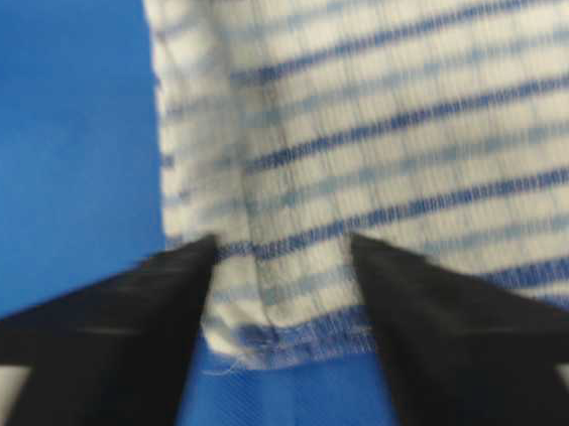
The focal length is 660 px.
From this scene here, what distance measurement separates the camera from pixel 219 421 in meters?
0.214

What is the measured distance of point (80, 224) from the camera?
0.747 ft

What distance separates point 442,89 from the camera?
209 mm

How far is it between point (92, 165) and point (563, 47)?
160 millimetres

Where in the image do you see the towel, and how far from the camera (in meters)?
(410, 99), 0.210 meters

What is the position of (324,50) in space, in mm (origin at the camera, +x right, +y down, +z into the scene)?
(13, -53, 216)

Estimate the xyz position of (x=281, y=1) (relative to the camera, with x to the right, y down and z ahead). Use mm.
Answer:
(-1, -71, 219)

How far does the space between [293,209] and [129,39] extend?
0.279ft

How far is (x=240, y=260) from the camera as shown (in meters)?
0.214

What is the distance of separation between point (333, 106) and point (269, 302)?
0.067m

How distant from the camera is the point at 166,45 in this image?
0.736ft

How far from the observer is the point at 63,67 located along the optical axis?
234mm

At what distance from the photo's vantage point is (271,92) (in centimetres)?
21.7

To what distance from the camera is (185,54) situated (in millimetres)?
222
